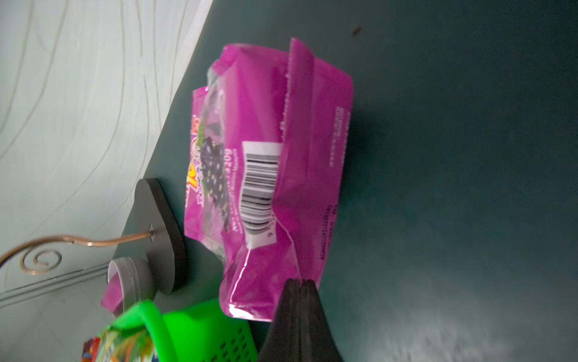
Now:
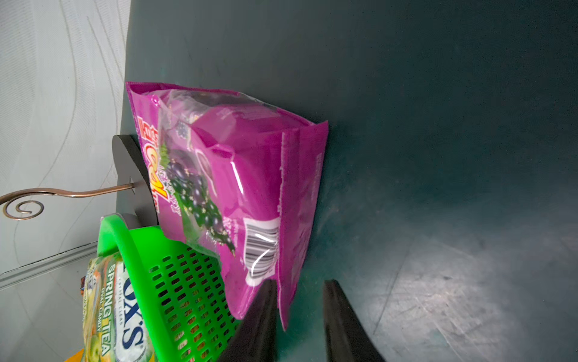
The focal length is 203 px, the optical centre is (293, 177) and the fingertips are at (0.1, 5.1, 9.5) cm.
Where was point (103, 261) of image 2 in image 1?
[124, 345]
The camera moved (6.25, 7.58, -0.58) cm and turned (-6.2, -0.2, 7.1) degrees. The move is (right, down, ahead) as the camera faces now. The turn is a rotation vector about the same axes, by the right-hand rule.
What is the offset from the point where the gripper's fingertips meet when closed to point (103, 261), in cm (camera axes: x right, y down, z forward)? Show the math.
Match in image 1: (124, 345)
Lens distortion: small
Without the rotation = (124, 345) rotated by (6.2, 0.2, -7.1) degrees = (158, 328)
Parallax in y = 328 - 261 = 67 px
Pixels from centre = 328 - 177 = 151 px
Depth = (focal length × move down - pixels from centre × move ahead) / parallax = (203 × 7.58 - 151 × (-0.58)) / 67 = (1538.74 - (-87.58)) / 67 = 1626.32 / 67 = 24.3 cm
Right of the camera ≈ -22.9 cm
Down from the camera ≈ 9.5 cm
From the fingertips = (right, down, depth) - fingertips = (-22.9, 9.5, 24.3) - (0.1, 5.1, 9.5) = (-23.0, 4.4, 14.8) cm
Between the fingers? no
